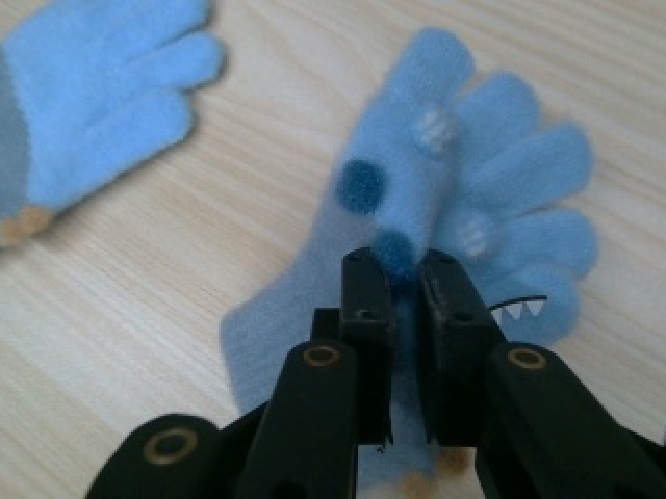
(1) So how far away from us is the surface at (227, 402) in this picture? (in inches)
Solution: Approximately 5.8 inches.
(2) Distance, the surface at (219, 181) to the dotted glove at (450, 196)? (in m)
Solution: About 0.097 meters.
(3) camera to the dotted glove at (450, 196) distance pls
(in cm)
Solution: The depth is 9.2 centimeters.
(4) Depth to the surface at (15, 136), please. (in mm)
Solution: Looks like 166 millimeters.
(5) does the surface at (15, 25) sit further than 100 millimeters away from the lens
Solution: Yes
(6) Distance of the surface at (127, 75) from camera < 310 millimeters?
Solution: Yes
